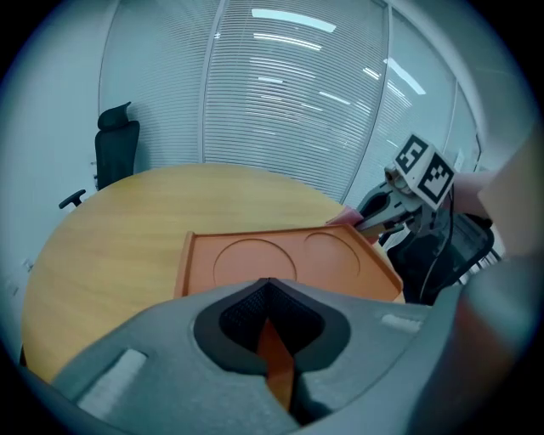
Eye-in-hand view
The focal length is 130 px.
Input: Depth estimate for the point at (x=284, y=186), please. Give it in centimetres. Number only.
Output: 54.0
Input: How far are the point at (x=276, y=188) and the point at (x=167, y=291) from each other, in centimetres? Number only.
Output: 46.0
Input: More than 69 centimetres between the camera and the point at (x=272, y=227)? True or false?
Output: False.
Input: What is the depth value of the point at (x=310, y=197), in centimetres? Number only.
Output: 48.9
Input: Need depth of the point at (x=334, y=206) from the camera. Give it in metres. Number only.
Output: 0.463
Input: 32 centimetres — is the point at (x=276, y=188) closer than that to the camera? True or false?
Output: False.
